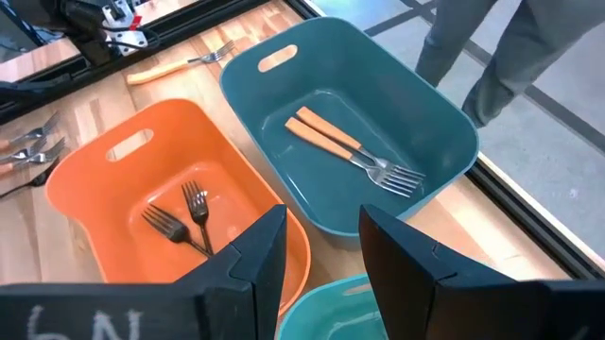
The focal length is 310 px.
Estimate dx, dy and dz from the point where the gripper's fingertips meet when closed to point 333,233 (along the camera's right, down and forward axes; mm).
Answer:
(16, 37, 155)

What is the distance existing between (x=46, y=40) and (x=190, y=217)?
5.253 feet

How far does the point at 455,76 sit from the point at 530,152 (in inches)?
20.58

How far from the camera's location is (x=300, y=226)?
263mm

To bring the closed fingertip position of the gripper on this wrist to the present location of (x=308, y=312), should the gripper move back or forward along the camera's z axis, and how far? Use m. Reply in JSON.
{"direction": "forward", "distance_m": 0.156}

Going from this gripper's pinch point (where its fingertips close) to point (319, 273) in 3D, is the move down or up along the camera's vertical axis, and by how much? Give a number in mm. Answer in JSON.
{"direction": "down", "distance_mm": 104}

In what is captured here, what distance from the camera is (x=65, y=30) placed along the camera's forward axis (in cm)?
48.9

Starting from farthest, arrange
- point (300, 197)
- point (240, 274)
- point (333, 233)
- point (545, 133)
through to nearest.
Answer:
1. point (545, 133)
2. point (300, 197)
3. point (333, 233)
4. point (240, 274)

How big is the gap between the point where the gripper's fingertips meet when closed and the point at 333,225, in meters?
0.28

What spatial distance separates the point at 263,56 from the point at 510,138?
1.35 m

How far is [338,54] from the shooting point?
434 millimetres

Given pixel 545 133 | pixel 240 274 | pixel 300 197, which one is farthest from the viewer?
pixel 545 133

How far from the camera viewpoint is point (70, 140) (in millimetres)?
508

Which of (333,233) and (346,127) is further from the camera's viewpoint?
(346,127)

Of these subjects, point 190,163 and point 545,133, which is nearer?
point 190,163

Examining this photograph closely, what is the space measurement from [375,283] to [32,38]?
5.999ft

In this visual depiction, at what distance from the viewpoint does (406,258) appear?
7.2 centimetres

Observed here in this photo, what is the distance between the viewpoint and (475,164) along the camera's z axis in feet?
1.28

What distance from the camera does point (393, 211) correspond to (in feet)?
1.25

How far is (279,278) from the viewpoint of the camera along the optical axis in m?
0.09

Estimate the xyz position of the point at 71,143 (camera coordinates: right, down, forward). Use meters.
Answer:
(-0.380, -0.042, 0.505)

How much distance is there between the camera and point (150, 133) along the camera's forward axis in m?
0.44

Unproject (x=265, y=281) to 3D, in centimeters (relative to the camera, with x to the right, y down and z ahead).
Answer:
(-0.8, 2.4, 6.5)

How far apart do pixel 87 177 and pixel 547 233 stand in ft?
1.73

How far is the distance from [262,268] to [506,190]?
39.8 cm

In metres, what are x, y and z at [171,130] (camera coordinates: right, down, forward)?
(-0.167, -0.049, 0.397)

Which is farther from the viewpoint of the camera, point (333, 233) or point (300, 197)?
point (300, 197)
